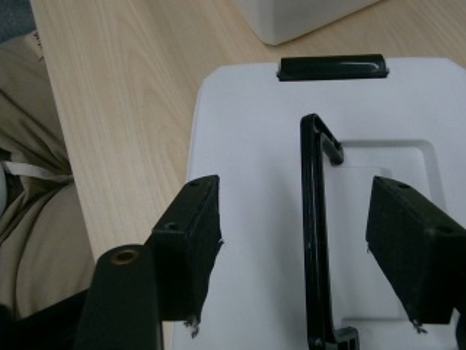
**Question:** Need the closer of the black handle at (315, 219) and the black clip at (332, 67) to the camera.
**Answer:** Should be the black handle.

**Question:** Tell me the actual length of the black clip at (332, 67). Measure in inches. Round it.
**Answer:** That's around 3 inches.

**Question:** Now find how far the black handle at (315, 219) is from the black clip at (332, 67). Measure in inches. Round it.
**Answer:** Around 5 inches.

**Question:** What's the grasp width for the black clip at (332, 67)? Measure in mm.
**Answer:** The black clip at (332, 67): about 16 millimeters.

